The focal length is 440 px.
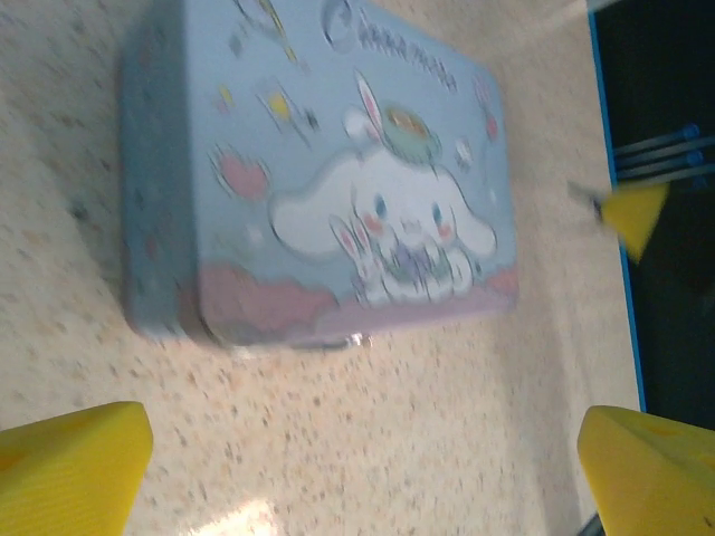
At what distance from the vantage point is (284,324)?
0.128 meters

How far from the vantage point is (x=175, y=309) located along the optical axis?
0.410ft

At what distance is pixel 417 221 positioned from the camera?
6.95 inches

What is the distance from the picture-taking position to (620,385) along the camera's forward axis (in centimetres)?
54.3

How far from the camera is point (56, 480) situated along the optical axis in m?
0.067

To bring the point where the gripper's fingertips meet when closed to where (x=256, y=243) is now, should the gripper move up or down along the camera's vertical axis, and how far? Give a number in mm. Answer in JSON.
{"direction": "up", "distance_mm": 41}

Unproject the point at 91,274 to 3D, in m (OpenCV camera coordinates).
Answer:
(-0.099, 0.002, 0.160)

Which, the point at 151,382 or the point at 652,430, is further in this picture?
the point at 151,382

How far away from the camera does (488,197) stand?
0.216m

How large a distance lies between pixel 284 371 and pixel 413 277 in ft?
0.278

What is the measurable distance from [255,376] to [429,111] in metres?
0.143

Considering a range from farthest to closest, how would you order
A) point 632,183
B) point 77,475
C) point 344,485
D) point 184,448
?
point 632,183, point 344,485, point 184,448, point 77,475

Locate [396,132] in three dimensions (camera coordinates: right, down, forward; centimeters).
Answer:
(1.5, -5.4, 17.2)

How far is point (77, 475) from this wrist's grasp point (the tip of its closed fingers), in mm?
52

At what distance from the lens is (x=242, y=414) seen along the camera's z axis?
194mm

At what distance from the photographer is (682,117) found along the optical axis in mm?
606

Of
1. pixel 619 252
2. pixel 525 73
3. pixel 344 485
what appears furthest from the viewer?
pixel 619 252

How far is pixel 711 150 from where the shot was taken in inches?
22.92

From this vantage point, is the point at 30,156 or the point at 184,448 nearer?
the point at 30,156

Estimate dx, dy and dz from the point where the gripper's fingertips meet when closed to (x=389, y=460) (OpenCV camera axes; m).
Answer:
(0.017, 0.079, 0.160)

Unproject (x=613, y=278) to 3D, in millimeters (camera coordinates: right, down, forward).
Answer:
(340, 15, 572)

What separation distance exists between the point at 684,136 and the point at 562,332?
1.279 feet

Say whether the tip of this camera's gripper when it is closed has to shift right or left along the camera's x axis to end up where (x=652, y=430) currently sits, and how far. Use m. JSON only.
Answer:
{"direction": "right", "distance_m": 0.052}

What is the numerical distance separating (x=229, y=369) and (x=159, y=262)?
0.074m

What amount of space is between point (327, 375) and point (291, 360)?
0.026m

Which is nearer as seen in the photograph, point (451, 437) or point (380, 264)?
point (380, 264)

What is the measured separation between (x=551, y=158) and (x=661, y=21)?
363 millimetres
